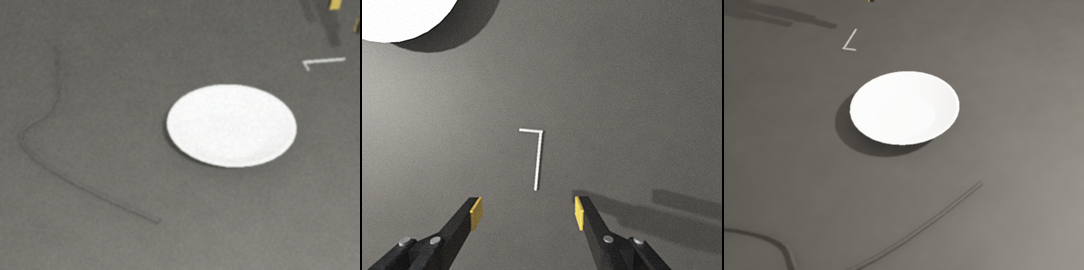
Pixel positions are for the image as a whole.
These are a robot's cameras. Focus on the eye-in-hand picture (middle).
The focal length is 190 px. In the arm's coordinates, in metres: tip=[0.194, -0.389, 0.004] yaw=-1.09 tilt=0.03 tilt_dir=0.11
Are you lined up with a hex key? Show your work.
Hex key: pixel (538, 152)
Going straight down, the gripper lands at: (532, 174)
Error right in the picture ≈ 0.008 m
Error up in the picture ≈ 0.026 m
Picture right, in the arm's axes = (cos(yaw), sin(yaw)) = (cos(-1.09), sin(-1.09)) = (0.462, -0.887)
Picture up, in the arm's axes = (-sin(yaw), cos(yaw)) = (0.887, 0.462)
Move = error right × picture right + error up × picture up = 0.008 × (0.462, -0.887) + 0.026 × (0.887, 0.462) = (0.027, 0.005) m
New position = tip + move = (0.194, -0.389) + (0.027, 0.005) = (0.221, -0.384) m
Distance to move = √(0.027² + 0.005²) = 0.027 m
Lined up (within 0.02 m)? 0.027 ≥ 0.02, so no
